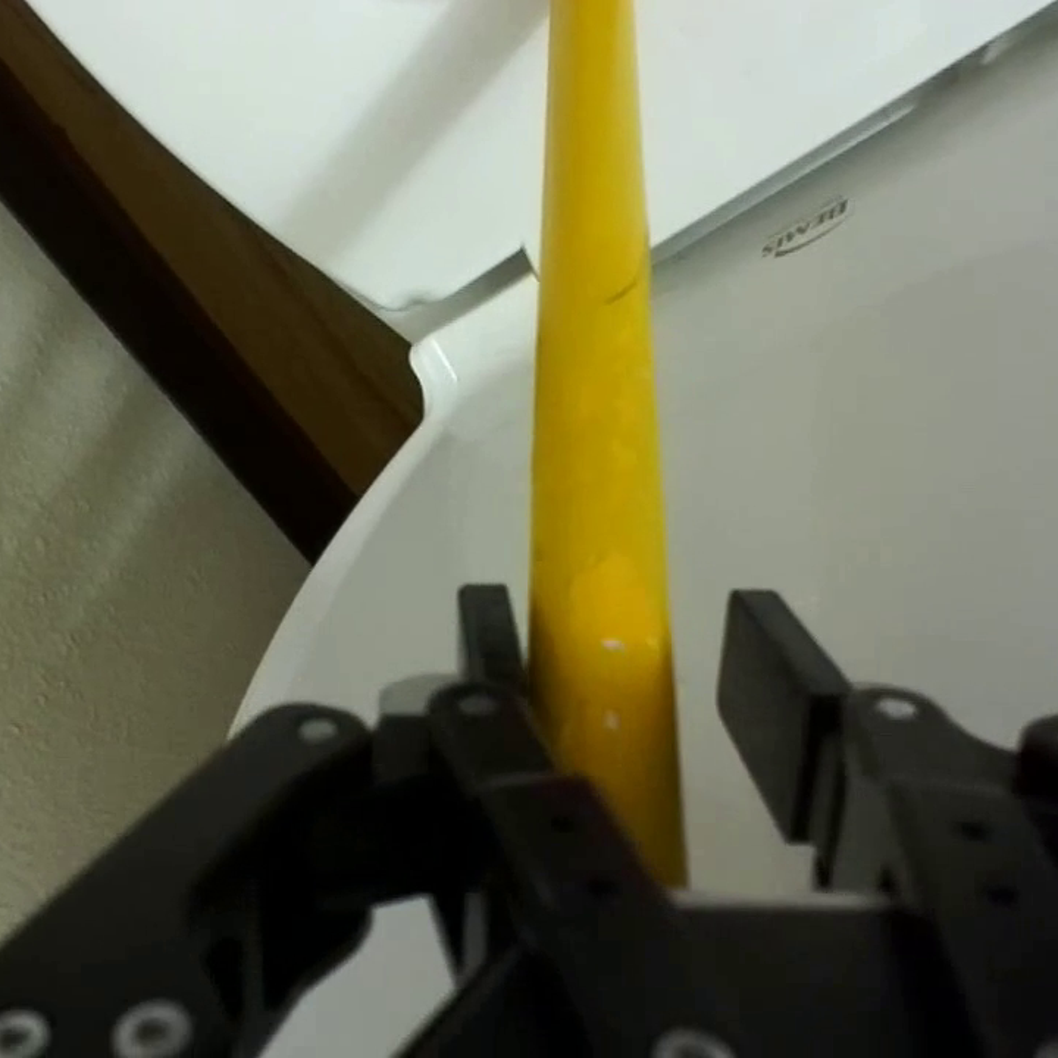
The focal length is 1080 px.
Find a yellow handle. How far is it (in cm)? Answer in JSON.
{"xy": [600, 570], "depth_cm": 15.0}
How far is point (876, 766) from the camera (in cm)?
11.5
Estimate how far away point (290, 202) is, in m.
0.369
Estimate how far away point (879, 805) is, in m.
0.108
